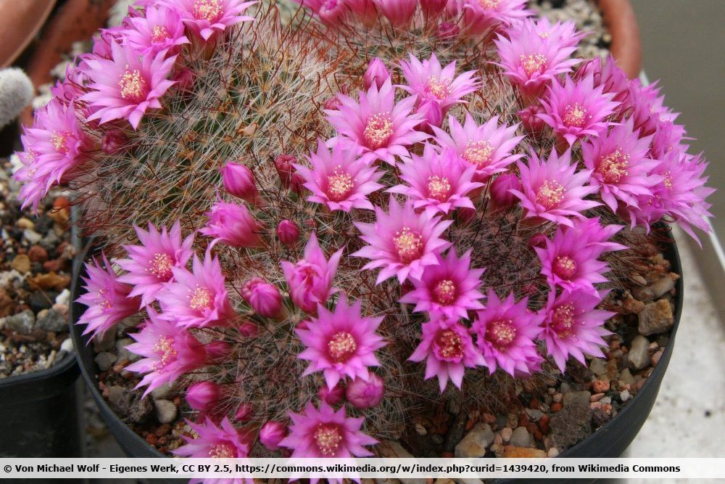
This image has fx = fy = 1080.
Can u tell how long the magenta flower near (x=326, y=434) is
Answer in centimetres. 1.9
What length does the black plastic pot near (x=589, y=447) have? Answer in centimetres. 13.8
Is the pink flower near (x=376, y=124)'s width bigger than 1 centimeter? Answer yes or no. Yes.
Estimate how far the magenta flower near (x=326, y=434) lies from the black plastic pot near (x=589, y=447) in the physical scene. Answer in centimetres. 6.6
